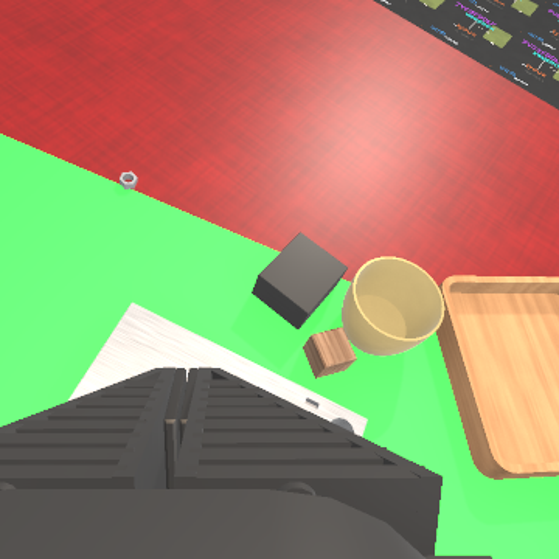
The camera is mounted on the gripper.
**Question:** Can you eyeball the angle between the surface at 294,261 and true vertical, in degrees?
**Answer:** 90

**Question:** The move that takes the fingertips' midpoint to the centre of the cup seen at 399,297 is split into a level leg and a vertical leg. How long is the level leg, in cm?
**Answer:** 22

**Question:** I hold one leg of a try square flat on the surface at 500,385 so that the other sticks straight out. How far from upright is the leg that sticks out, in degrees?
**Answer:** 0

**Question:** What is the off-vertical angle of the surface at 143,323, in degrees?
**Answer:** 90

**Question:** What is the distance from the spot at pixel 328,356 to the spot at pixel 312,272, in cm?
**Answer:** 7

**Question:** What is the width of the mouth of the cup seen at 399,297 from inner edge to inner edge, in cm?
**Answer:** 6

